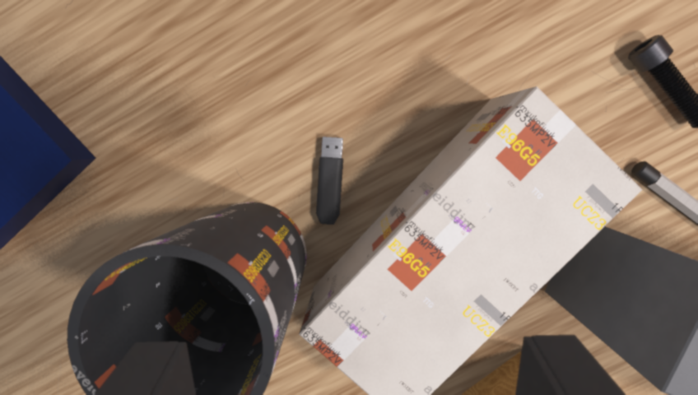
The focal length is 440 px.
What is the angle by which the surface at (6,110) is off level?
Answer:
about 0°
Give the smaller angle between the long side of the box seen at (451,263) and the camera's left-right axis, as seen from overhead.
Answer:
about 48°
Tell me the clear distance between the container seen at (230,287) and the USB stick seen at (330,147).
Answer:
about 1.4 cm
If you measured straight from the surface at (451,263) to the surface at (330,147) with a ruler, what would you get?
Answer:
about 10.1 cm
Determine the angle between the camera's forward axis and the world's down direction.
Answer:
about 8°
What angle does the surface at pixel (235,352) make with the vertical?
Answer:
about 2°
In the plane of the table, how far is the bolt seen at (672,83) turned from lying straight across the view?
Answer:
about 49°
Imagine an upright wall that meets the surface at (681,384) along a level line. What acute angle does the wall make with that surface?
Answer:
about 90°
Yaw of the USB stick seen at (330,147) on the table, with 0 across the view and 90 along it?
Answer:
about 86°
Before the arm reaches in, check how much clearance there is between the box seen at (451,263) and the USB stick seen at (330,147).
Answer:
about 1.8 cm
